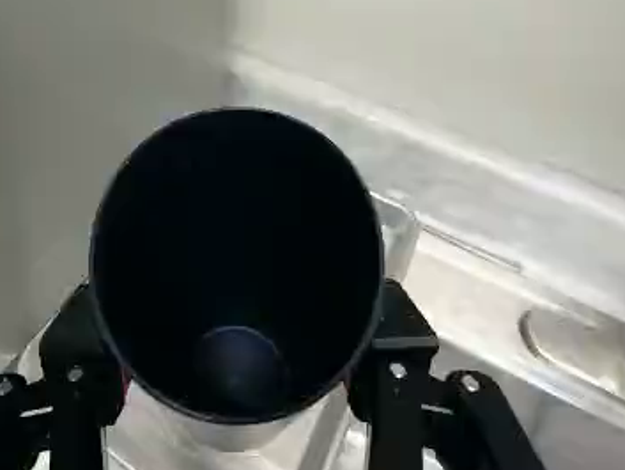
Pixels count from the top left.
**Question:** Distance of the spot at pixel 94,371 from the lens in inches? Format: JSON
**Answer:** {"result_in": 4.6}

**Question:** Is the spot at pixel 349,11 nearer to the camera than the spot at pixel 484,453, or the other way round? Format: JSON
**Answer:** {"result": "spot at pixel 484,453"}

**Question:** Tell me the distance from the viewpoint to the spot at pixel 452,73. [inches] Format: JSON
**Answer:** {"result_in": 15.6}

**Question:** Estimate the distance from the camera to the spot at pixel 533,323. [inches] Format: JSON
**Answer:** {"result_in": 17.3}

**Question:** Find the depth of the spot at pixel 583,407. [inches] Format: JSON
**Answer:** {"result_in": 16.2}

